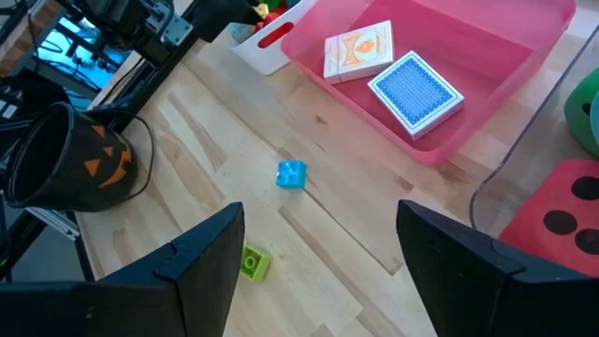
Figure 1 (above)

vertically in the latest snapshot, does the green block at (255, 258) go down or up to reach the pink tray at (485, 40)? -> up
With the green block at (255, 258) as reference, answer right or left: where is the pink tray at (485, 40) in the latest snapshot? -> right
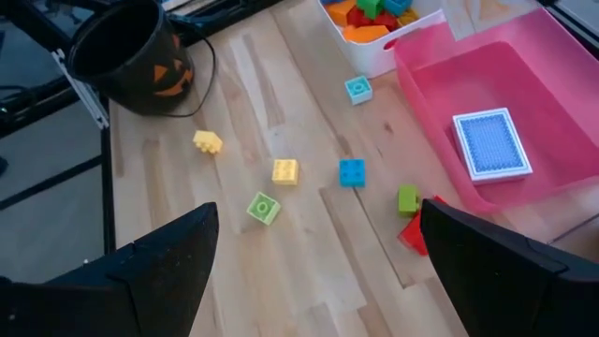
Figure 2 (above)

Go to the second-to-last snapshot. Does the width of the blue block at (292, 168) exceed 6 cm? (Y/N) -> N.
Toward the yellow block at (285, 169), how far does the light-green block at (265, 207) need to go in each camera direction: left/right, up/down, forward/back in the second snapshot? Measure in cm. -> right: 2.7, up: 5.0, forward: 1.1
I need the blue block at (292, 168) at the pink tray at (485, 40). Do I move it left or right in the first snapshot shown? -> right
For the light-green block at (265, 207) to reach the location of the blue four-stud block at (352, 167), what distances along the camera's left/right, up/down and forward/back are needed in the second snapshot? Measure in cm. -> right: 11.5, up: 5.4, back: 1.3
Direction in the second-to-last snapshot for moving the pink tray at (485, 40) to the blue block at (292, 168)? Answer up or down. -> down
